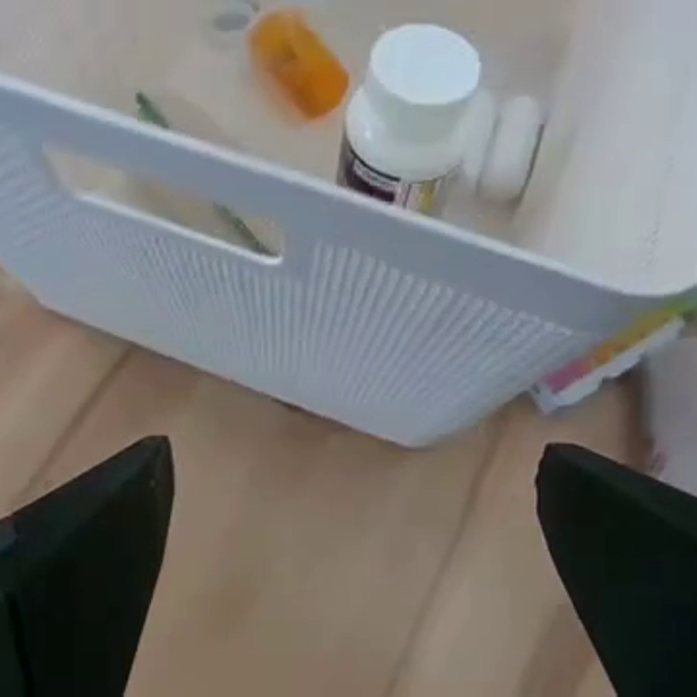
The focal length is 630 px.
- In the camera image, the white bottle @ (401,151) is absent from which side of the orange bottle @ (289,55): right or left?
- Left
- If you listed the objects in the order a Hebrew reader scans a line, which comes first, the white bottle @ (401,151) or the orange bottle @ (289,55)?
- The white bottle
